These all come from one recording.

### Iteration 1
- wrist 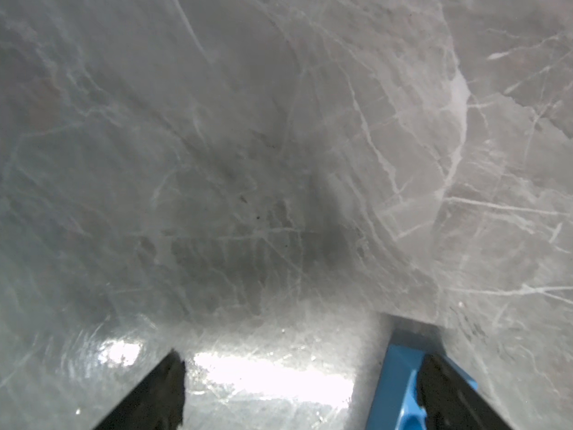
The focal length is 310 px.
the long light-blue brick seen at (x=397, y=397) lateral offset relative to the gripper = 1.4 inches right.
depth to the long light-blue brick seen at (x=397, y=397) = 4.8 inches.
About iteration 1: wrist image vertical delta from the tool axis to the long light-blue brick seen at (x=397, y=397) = 1.3 inches down.

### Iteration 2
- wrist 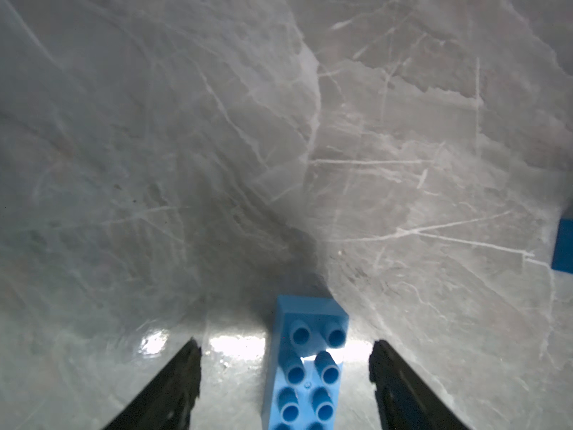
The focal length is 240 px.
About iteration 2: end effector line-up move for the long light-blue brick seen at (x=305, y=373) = 0.2 inches right; 0.6 inches down.
